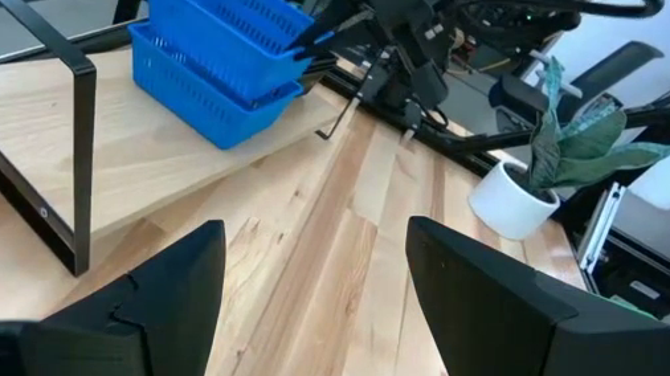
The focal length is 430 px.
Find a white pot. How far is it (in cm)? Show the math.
Pixel: (511, 211)
Endpoints: (484, 177), (540, 225)
Apparent size = sqrt((540 - 484)^2 + (225 - 177)^2) = 74 px
Real size: about 10.1 cm
Distance from the camera = focal length * real size / apparent size = 430 * 10.1 / 74 = 58.7 cm
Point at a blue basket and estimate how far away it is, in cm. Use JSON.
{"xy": [225, 119], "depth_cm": 38.8}
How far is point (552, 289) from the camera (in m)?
0.07
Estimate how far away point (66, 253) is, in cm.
30.2
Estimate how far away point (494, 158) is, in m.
0.76
